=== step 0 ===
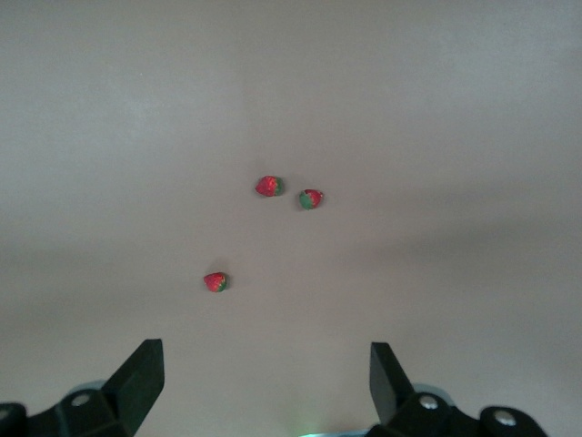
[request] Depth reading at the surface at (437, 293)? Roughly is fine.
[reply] 599 mm or so.
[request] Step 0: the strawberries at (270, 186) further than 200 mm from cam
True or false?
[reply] true
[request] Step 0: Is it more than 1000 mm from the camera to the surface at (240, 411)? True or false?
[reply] false
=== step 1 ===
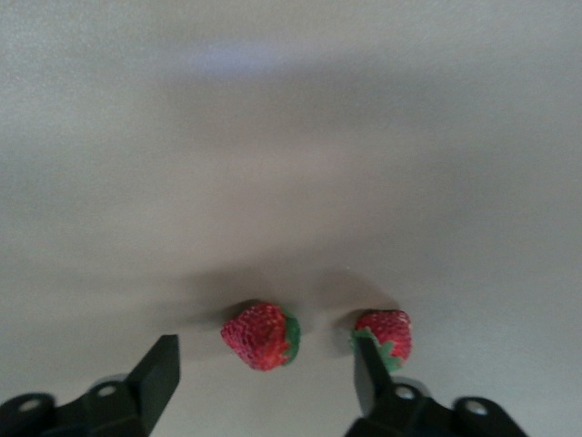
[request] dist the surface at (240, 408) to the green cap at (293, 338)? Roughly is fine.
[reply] It's about 78 mm.
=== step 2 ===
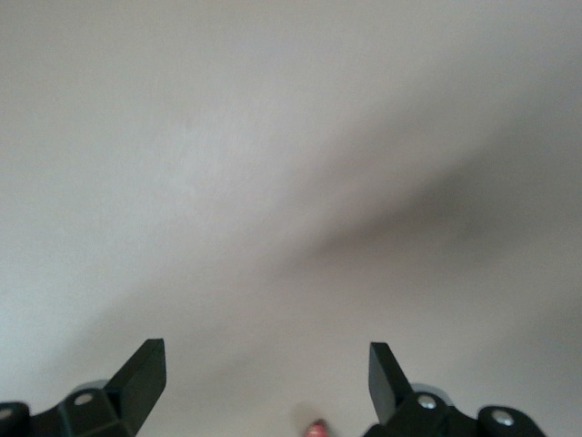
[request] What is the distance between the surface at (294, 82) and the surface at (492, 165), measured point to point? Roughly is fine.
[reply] Roughly 163 mm.
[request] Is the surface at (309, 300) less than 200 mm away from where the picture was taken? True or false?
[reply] false
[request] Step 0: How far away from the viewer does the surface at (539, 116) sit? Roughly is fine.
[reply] Close to 530 mm.
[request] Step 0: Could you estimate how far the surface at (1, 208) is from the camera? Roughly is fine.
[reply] Its depth is about 570 mm.
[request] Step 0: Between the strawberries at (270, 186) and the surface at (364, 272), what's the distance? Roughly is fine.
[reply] They're about 216 mm apart.
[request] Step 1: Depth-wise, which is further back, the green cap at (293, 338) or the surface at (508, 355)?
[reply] The surface at (508, 355) is further away.
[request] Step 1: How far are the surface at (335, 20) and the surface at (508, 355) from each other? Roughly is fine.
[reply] Best guess: 234 mm.
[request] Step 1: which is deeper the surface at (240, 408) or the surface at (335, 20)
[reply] The surface at (240, 408) is further.
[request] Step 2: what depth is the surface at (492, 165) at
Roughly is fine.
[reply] Its depth is about 265 mm.
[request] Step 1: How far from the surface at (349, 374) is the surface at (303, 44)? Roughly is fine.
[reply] Close to 186 mm.
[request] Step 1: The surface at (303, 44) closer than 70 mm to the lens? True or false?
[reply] false
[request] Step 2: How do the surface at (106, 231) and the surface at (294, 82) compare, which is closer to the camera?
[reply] I'd say the surface at (294, 82).
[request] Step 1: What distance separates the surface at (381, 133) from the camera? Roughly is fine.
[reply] Roughly 164 mm from the viewpoint.
